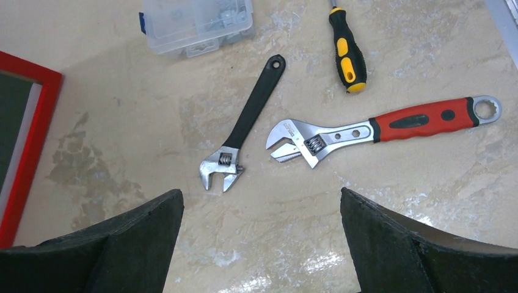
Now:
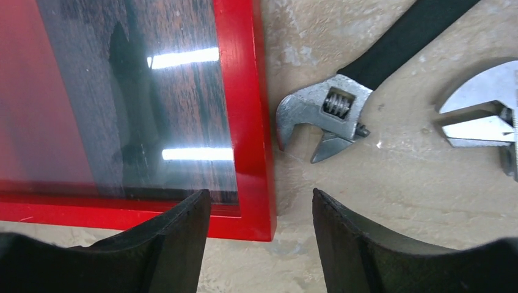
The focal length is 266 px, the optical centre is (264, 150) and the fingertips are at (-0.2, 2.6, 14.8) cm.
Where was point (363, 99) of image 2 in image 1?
[235, 153]
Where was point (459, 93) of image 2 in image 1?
[269, 139]
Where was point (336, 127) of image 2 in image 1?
[227, 169]
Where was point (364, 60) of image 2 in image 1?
[230, 137]
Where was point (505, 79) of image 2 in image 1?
[282, 127]
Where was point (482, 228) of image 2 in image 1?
[322, 203]
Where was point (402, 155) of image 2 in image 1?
[266, 176]
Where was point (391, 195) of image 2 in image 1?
[270, 200]
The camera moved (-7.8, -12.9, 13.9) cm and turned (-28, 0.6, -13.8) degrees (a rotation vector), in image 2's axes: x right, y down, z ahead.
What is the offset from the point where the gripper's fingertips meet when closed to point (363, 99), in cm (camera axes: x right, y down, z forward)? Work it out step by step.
Match in image 1: (235, 153)
Lens distortion: small
With the camera's turn undone = (235, 153) rotated by (28, -0.6, 13.8) degrees = (246, 5)
Parallax in x = 246 − 363 = -117 px
Pixels from centre = 246 − 264 = -18 px
Depth = (focal length × move right − pixels from centre × move ahead) ÷ parallax = (266 × (-7.8) − (-18) × 13.9) ÷ (-117) = (-2074.8 − (-250.2)) ÷ (-117) = -1824.6 ÷ (-117) = 15.6 cm
Right of the camera = (x − centre x) × depth ÷ focal length = (363 − 264) × 15.6 ÷ 266 = 5.8 cm
Down from the camera = (y − centre y) × depth ÷ focal length = (99 − 150) × 15.6 ÷ 266 = -3.0 cm
Offset = (right, down, depth) − fingertips = (5.8, -3.0, 15.6) − (-0.2, 2.6, 14.8) = (6.0, -5.6, 0.8) cm
If I closed now, would that point be between the fingertips? no
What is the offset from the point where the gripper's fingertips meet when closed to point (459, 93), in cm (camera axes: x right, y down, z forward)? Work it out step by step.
Match in image 1: (269, 139)
Lens distortion: small
With the camera's turn undone = (269, 139) rotated by (28, -0.6, 13.8) degrees = (287, -3)
Parallax in x = 287 − 459 = -172 px
Pixels from centre = 287 − 264 = 23 px
Depth = (focal length × move right − pixels from centre × move ahead) ÷ parallax = (266 × (-7.8) − 23 × 13.9) ÷ (-172) = (-2074.8 − 319.7) ÷ (-172) = -2394.5 ÷ (-172) = 13.9 cm
Right of the camera = (x − centre x) × depth ÷ focal length = (459 − 264) × 13.9 ÷ 266 = 10.2 cm
Down from the camera = (y − centre y) × depth ÷ focal length = (93 − 150) × 13.9 ÷ 266 = -3.0 cm
Offset = (right, down, depth) − fingertips = (10.2, -3.0, 13.9) − (-0.2, 2.6, 14.8) = (10.4, -5.6, -0.9) cm
If I closed now, would that point be between the fingertips? no
